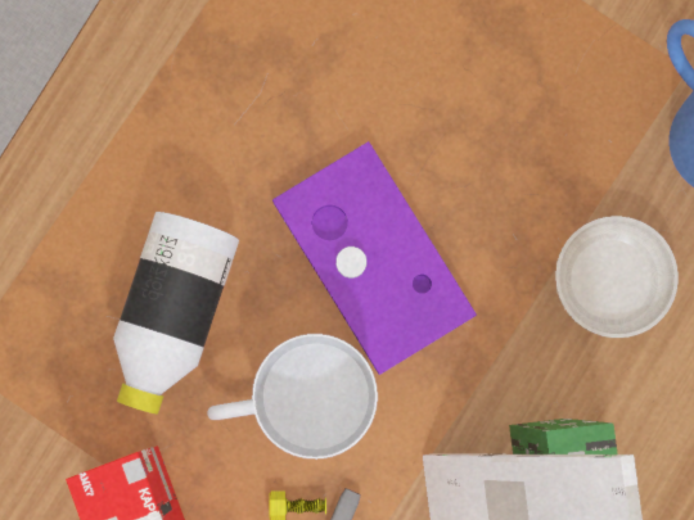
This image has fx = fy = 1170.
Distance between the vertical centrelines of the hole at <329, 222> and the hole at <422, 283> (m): 0.08
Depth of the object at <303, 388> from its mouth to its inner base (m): 0.06
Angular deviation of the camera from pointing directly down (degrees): 7
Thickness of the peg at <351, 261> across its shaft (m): 0.02
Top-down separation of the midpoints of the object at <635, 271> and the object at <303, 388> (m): 0.23
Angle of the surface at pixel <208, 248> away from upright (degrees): 58
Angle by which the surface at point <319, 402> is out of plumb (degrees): 90
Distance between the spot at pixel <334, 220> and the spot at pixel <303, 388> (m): 0.12
